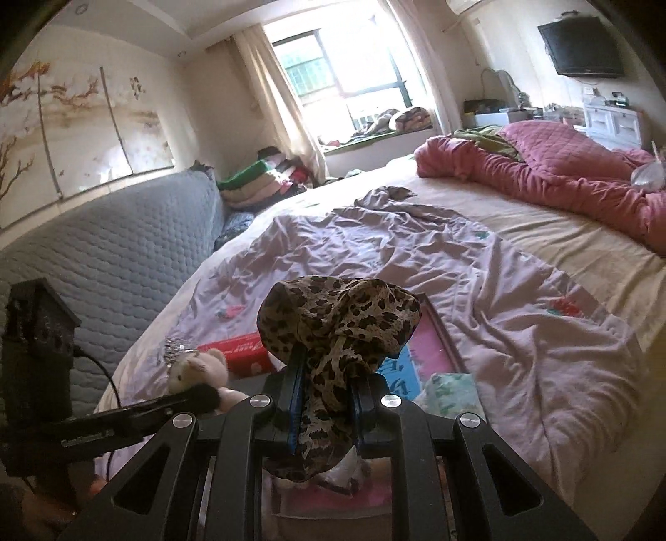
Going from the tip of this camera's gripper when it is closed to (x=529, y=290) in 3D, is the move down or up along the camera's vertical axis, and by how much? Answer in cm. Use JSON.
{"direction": "up", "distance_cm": 2.9}

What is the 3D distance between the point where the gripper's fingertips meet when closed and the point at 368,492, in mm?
177

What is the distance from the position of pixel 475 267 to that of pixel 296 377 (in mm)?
445

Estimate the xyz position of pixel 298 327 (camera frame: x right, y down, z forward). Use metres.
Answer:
(-0.013, 0.019, 0.112)

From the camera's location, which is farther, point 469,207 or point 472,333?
point 469,207

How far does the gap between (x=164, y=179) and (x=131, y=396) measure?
4.411 ft

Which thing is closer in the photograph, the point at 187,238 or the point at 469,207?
the point at 469,207

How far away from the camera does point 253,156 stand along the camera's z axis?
249.4 centimetres

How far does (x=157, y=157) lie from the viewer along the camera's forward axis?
1.37 meters

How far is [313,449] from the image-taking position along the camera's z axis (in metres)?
0.08

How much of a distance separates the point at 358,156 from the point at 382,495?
9.824 ft

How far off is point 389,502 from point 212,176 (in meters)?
2.07

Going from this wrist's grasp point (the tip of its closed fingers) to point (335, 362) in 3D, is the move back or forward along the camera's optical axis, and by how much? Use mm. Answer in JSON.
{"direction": "back", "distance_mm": 40}

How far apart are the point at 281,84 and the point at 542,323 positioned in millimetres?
2855

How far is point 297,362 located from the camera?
9.9 cm

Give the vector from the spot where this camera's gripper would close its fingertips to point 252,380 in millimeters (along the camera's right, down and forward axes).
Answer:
(-101, 90, 188)

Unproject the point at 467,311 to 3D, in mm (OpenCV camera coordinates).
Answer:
(208, 40, 343)

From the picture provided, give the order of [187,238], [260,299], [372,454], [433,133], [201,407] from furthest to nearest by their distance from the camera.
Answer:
[433,133] > [187,238] > [260,299] > [201,407] > [372,454]

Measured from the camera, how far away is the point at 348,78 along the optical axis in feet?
8.71

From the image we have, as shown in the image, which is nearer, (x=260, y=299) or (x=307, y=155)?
(x=260, y=299)

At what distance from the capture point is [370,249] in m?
0.65

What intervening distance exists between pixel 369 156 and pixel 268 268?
2.45 meters

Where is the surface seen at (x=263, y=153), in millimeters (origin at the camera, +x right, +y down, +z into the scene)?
(-691, -1412, 2452)

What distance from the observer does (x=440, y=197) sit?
80.4cm

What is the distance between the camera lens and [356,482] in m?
0.18

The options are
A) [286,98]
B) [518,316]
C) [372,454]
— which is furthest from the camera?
[286,98]

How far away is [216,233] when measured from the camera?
1492mm
